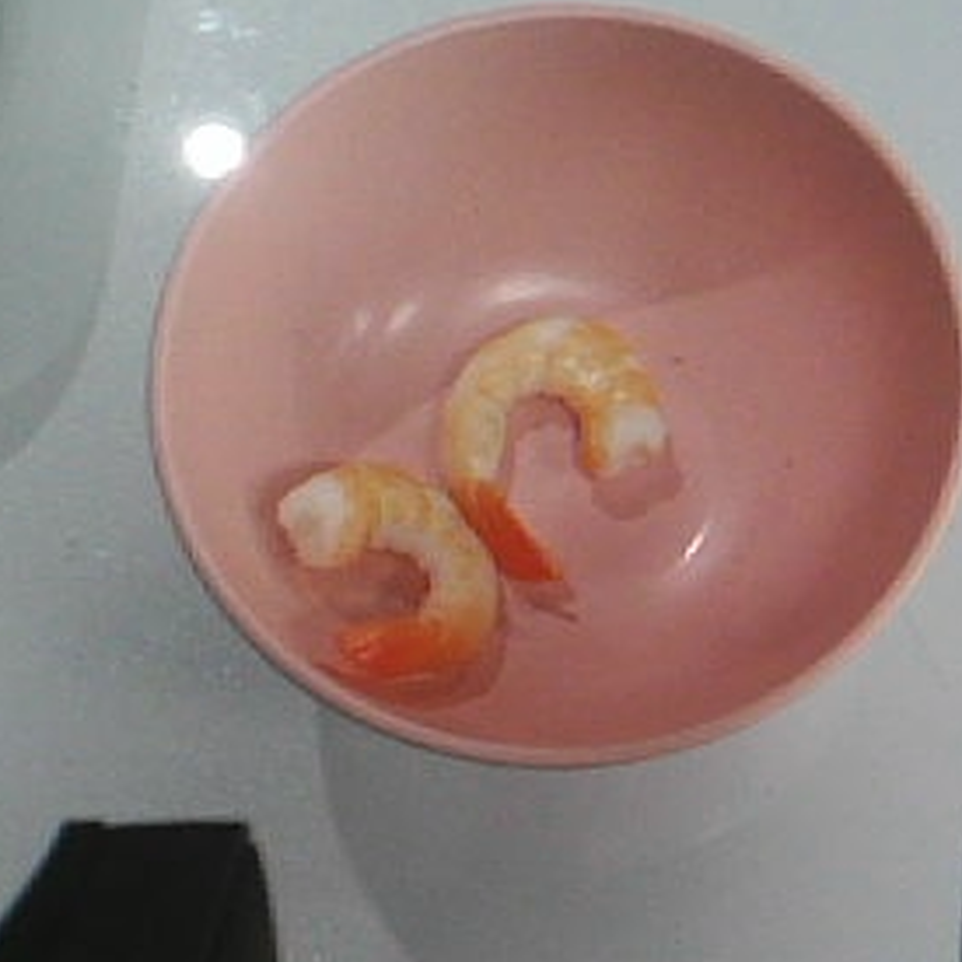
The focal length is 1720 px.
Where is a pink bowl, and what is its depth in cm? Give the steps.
Pixel: (547, 159)
Edge pixels: (282, 667), (839, 110)
Span in the image = sqrt((839 - 282)^2 + (667 - 110)^2) = 788 px
Real span: about 13.5 cm
Depth = focal length * real span / span in the image = 1720 * 13.5 / 788 = 29.5 cm
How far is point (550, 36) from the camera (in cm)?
30.8
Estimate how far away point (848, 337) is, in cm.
31.0
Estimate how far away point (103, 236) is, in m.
0.362
